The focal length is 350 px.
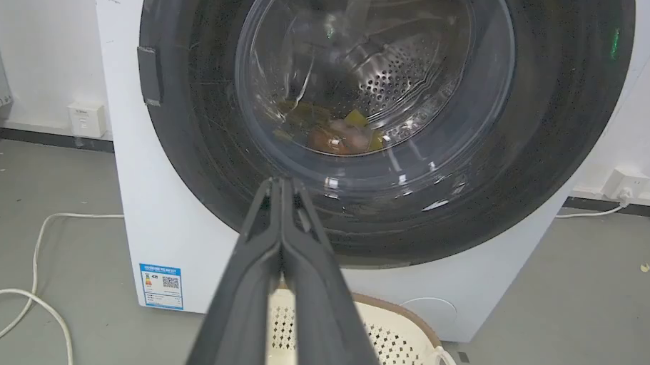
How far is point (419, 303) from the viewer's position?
61.2cm

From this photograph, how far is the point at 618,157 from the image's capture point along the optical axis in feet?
3.671

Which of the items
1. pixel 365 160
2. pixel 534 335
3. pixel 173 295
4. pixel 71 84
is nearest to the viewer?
pixel 365 160

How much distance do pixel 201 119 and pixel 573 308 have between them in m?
0.915

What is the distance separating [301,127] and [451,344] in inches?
21.14

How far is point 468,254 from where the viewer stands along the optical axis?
1.815 feet

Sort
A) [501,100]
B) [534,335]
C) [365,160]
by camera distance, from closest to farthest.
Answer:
1. [501,100]
2. [365,160]
3. [534,335]

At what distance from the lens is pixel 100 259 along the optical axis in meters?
0.705

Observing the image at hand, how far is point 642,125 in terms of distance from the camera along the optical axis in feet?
3.485

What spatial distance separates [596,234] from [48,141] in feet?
5.667

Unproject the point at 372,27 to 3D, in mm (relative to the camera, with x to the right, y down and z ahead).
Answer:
(54, -179, 402)

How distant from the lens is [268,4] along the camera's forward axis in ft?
1.194

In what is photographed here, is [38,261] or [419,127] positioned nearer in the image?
[419,127]

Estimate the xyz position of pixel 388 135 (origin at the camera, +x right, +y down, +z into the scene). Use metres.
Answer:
(0.082, -0.063, 0.473)

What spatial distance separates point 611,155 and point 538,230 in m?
0.824

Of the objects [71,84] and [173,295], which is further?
[71,84]

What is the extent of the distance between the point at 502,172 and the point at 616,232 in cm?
99.1

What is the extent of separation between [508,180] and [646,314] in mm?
750

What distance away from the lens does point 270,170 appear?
0.451 m

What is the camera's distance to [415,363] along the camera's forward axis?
553 millimetres

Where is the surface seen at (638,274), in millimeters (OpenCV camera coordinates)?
(823, 243, 983)

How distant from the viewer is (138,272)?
0.559m

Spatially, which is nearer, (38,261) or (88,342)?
(88,342)
